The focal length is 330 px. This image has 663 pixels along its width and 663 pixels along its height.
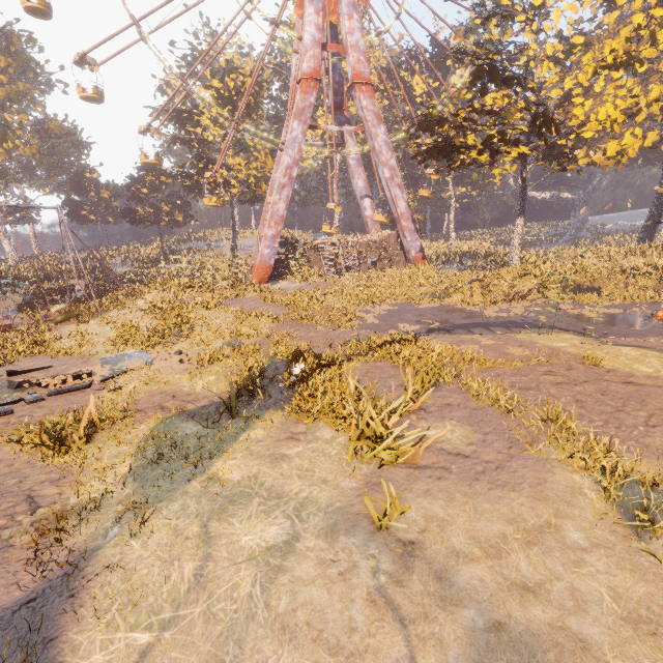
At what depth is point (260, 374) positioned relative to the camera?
9.39 metres

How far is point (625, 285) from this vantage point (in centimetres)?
2120

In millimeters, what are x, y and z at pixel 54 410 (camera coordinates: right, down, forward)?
(-7171, 2051, 8578)

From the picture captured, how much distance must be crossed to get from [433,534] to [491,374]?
5.73 metres

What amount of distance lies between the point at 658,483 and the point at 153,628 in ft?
23.2

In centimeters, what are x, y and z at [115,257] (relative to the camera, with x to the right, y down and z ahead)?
(-2938, -1008, 4509)

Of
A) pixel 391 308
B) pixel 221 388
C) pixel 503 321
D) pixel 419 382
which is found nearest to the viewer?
pixel 419 382

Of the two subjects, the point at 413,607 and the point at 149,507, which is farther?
the point at 149,507

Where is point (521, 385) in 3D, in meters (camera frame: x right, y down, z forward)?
(4.80, 1.37, 8.38)

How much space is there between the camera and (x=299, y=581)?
12.8 feet

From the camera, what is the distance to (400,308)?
19594mm

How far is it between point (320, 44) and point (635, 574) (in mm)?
33045

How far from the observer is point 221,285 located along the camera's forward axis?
23734mm

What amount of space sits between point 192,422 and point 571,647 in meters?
6.86

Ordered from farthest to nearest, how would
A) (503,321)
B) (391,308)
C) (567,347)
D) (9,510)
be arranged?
1. (391,308)
2. (503,321)
3. (567,347)
4. (9,510)

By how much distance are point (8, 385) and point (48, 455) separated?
5489mm

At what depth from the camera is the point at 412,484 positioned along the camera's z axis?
5293mm

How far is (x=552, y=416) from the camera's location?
6.97 meters

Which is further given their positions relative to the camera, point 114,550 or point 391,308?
point 391,308

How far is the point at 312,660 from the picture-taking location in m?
3.21

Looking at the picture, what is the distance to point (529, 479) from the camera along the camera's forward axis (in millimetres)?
5324

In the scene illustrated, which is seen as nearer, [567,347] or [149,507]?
[149,507]

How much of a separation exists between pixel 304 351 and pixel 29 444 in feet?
22.8
